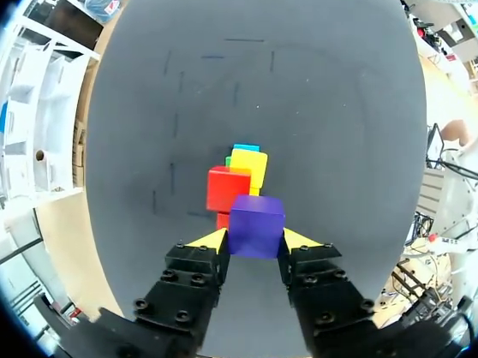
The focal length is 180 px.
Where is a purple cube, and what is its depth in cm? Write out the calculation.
Location: (255, 223)
Opposite edges: (228, 224), (283, 229)
Span in pixels = sqrt((283 - 228)^2 + (229 - 224)^2) = 55 px
Real span: about 3.1 cm
Depth = focal length * real span / span in pixels = 180 * 3.1 / 55 = 10.1 cm
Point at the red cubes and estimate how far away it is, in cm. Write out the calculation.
Location: (229, 188)
Opposite edges: (225, 215), (230, 168)
Span in pixels = sqrt((230 - 225)^2 + (215 - 168)^2) = 47 px
Real span: about 3.5 cm
Depth = focal length * real span / span in pixels = 180 * 3.5 / 47 = 13.4 cm
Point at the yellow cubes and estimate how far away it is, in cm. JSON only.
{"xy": [251, 165], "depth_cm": 15.4}
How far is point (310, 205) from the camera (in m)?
0.25
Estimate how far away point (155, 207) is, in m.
0.25
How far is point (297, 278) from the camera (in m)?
0.06
